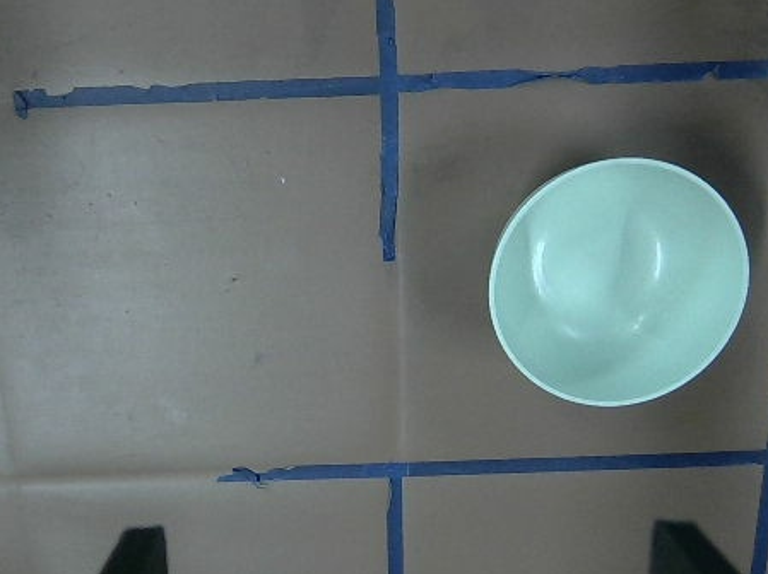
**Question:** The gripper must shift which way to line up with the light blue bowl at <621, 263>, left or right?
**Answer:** right

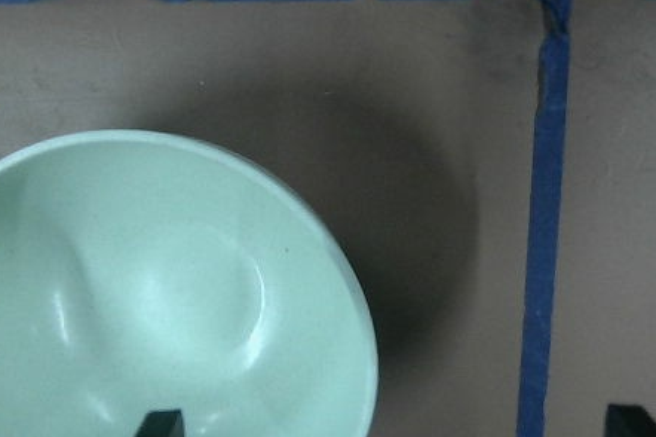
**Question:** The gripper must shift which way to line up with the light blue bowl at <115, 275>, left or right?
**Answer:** left

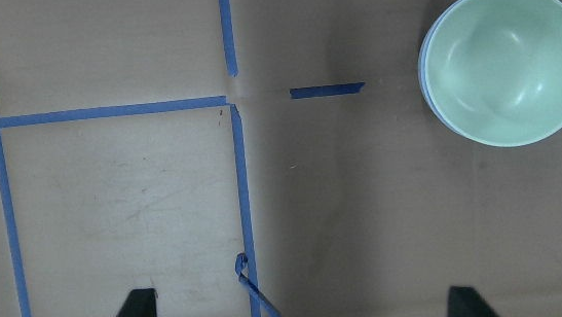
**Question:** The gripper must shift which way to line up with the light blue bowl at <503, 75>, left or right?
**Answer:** right

